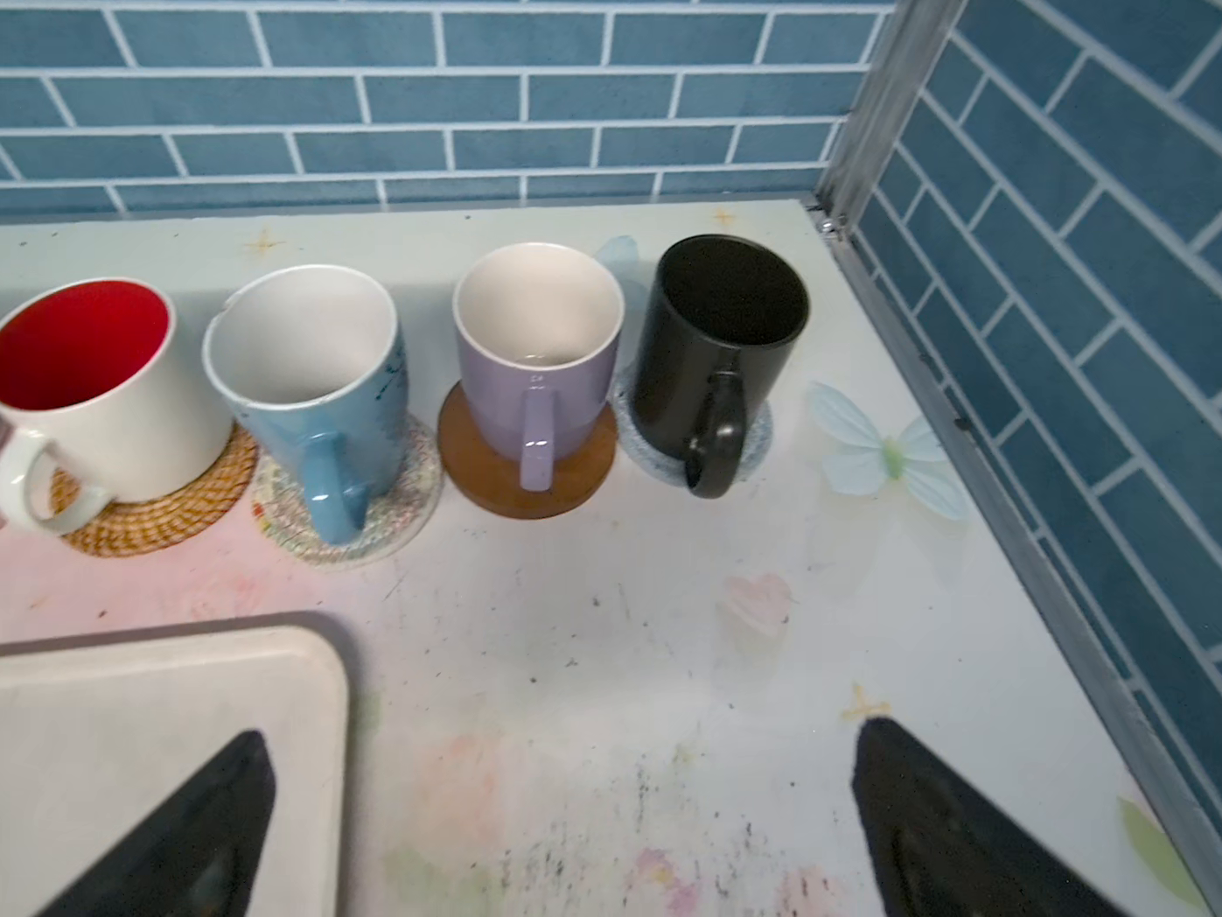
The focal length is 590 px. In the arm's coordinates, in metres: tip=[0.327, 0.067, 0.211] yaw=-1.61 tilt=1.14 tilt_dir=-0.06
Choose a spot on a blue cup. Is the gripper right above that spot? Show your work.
Blue cup: at (306, 364)
Going straight down, the gripper lands at: (535, 856)
Offset right in the picture ≈ -0.128 m
Offset up in the picture ≈ 0.195 m
Picture right, in the arm's axes = (cos(yaw), sin(yaw)) = (cos(-1.61), sin(-1.61)) = (-0.039, -0.999)
Picture up, in the arm's axes = (-sin(yaw), cos(yaw)) = (0.999, -0.039)
Move = offset right × picture right + offset up × picture up = -0.128 × (-0.039, -0.999) + 0.195 × (0.999, -0.039) = (0.200, 0.120) m
Target = tip + move = (0.327, 0.067) + (0.200, 0.120) = (0.527, 0.187) m
Length of the move = √(0.200² + 0.120²) = 0.233 m
Lined up (within 0.02 m)? 0.233 ≥ 0.02, so no
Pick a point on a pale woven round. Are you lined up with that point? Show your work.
Pale woven round: at (136, 528)
Going straight down, the gripper lands at: (535, 856)
Offset right in the picture ≈ -0.220 m
Offset up in the picture ≈ 0.134 m
Picture right, in the arm's axes = (cos(yaw), sin(yaw)) = (cos(-1.61), sin(-1.61)) = (-0.039, -0.999)
Picture up, in the arm's axes = (-sin(yaw), cos(yaw)) = (0.999, -0.039)
Move = offset right × picture right + offset up × picture up = -0.220 × (-0.039, -0.999) + 0.134 × (0.999, -0.039) = (0.142, 0.215) m
Target = tip + move = (0.327, 0.067) + (0.142, 0.215) = (0.469, 0.282) m
Length of the move = √(0.142² + 0.215²) = 0.258 m
Lined up (within 0.02 m)? 0.258 ≥ 0.02, so no
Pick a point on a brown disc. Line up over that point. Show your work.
Brown disc: at (486, 477)
Going straight down, the gripper lands at: (535, 856)
Offset right in the picture ≈ -0.032 m
Offset up in the picture ≈ 0.169 m
Picture right, in the arm's axes = (cos(yaw), sin(yaw)) = (cos(-1.61), sin(-1.61)) = (-0.039, -0.999)
Picture up, in the arm's axes = (-sin(yaw), cos(yaw)) = (0.999, -0.039)
Move = offset right × picture right + offset up × picture up = -0.032 × (-0.039, -0.999) + 0.169 × (0.999, -0.039) = (0.170, 0.025) m
Target = tip + move = (0.327, 0.067) + (0.170, 0.025) = (0.497, 0.092) m
Length of the move = √(0.170² + 0.025²) = 0.172 m
Already lined up (within 0.02 m)? 0.172 ≥ 0.02, so no
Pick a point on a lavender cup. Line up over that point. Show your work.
Lavender cup: at (539, 302)
Going straight down, the gripper lands at: (535, 856)
Offset right in the picture ≈ -0.004 m
Offset up in the picture ≈ 0.244 m
Picture right, in the arm's axes = (cos(yaw), sin(yaw)) = (cos(-1.61), sin(-1.61)) = (-0.039, -0.999)
Picture up, in the arm's axes = (-sin(yaw), cos(yaw)) = (0.999, -0.039)
Move = offset right × picture right + offset up × picture up = -0.004 × (-0.039, -0.999) + 0.244 × (0.999, -0.039) = (0.244, -0.006) m
Target = tip + move = (0.327, 0.067) + (0.244, -0.006) = (0.571, 0.061) m
Length of the move = √(0.244² + (-0.006)²) = 0.244 m
Already lined up (within 0.02 m)? 0.244 ≥ 0.02, so no
